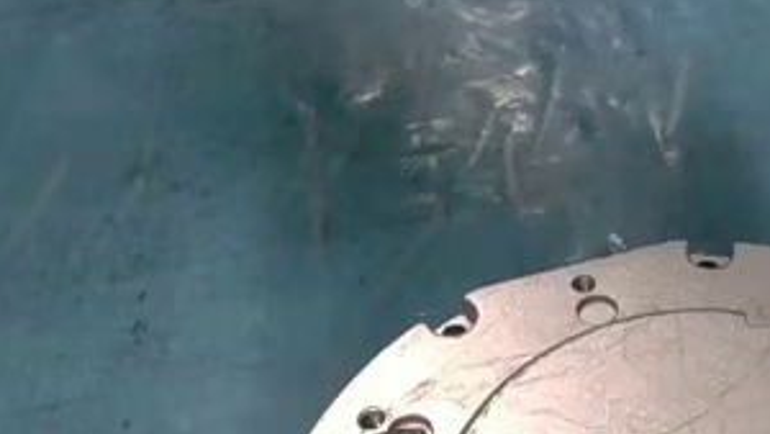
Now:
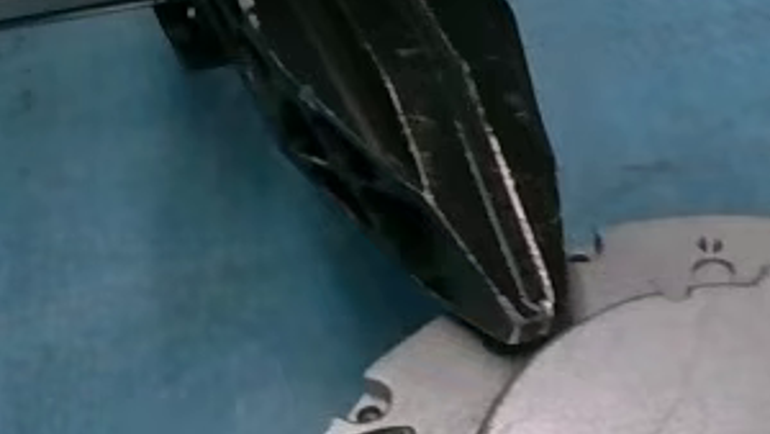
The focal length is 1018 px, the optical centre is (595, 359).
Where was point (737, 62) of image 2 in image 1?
out of view
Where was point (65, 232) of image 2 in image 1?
out of view
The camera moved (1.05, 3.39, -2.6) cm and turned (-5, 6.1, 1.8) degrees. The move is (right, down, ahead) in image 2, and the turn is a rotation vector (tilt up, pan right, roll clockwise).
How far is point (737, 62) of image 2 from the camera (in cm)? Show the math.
Match in image 1: out of view, so can't triangulate
Estimated depth ≈ 20.5 cm
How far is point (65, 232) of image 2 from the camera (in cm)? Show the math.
Match in image 1: out of view, so can't triangulate
Estimated depth ≈ 18.4 cm
